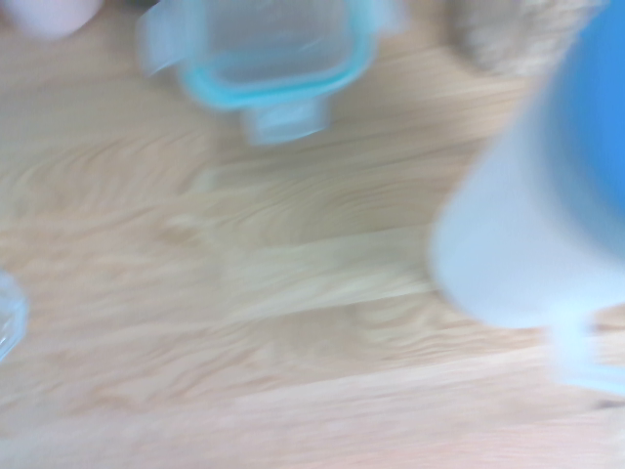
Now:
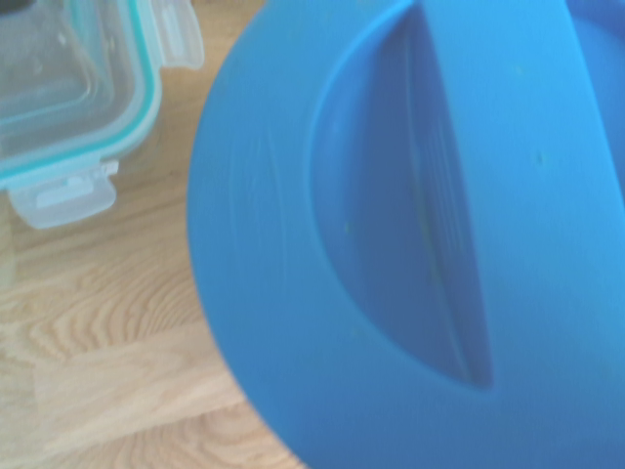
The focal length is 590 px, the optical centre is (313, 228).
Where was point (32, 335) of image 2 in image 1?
[225, 229]
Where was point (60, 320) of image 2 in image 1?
[246, 221]
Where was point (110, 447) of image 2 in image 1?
[280, 320]
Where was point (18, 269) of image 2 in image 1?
[216, 178]
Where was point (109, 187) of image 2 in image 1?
[319, 117]
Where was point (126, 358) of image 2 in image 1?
[296, 255]
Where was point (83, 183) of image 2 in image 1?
[300, 111]
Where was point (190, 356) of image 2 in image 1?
[346, 260]
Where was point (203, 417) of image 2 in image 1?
[353, 306]
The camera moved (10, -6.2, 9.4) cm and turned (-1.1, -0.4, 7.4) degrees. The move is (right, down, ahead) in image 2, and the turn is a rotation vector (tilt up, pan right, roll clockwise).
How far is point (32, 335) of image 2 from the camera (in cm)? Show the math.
In image 1: (225, 229)
Lens distortion: small
Without the rotation = (225, 229) rotated by (1.1, 0.4, -7.4) degrees = (229, 229)
Parallax in x = 229 − 32 = 197 px
Pixels from centre = 229 − 313 = -84 px
Depth = (focal length × move right − pixels from centre × move ahead) / parallax = (590 × 10 − (-84) × 9.4) / 197 = (5900 − (-789.6)) / 197 = 6689.6 / 197 = 34.0 cm
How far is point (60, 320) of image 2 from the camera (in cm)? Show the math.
In image 1: (246, 221)
Lens distortion: small
Without the rotation = (246, 221) rotated by (1.1, 0.4, -7.4) degrees = (249, 218)
Parallax in x = 249 − 60 = 189 px
Pixels from centre = 249 − 313 = -64 px
Depth = (focal length × move right − pixels from centre × move ahead) / parallax = (590 × 10 − (-64) × 9.4) / 189 = (5900 − (-601.6)) / 189 = 6501.6 / 189 = 34.4 cm
